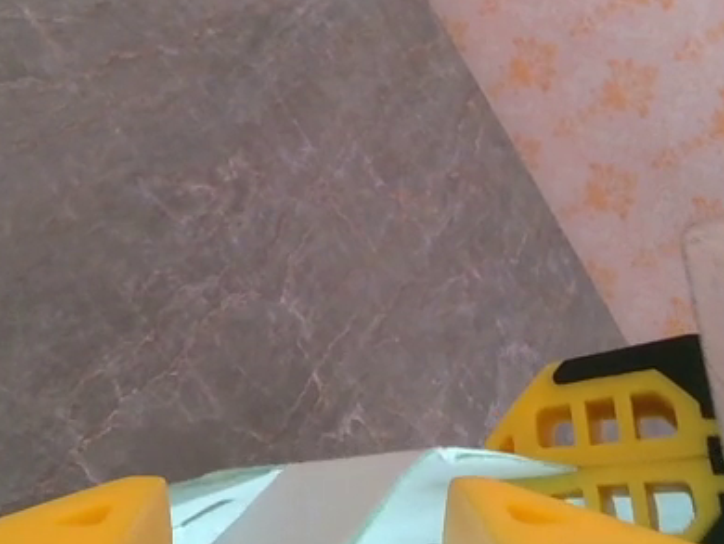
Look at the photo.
Which of the spot at (x=114, y=166) and the spot at (x=407, y=205) is the camera farther from?
The spot at (x=407, y=205).
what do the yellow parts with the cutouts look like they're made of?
they look like they're made of plastic.
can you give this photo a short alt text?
yellow gripper parts above a marbled grey surface
Determine whether the spot at (x=396, y=359) or the point @ (x=307, y=526) is closer to the camera.
The point @ (x=307, y=526).
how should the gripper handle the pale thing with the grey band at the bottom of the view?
gently, without squeezing hard
